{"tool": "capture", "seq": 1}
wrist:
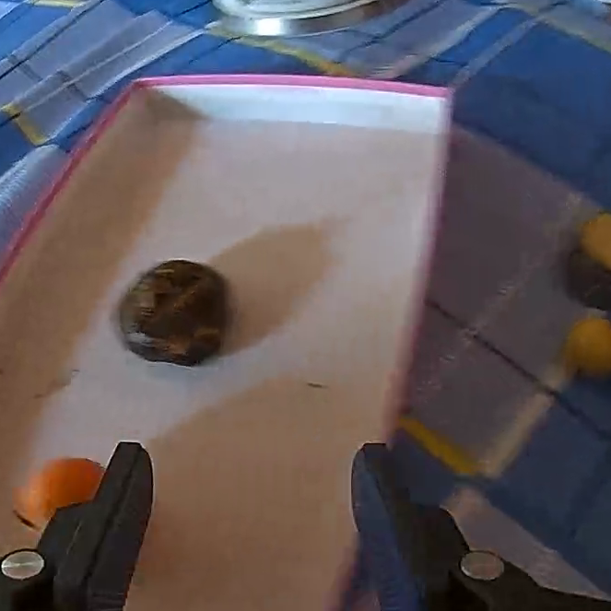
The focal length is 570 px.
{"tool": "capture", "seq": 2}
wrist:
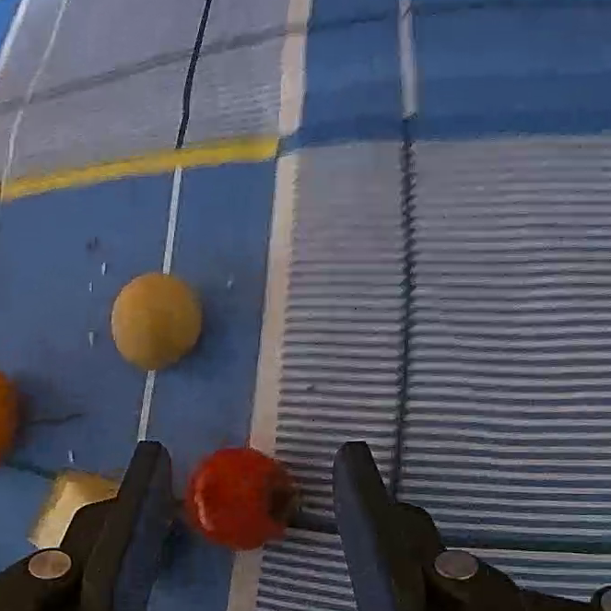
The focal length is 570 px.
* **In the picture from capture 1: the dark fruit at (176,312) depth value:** 21.6 centimeters
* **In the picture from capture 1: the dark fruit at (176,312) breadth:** 4.7 centimeters
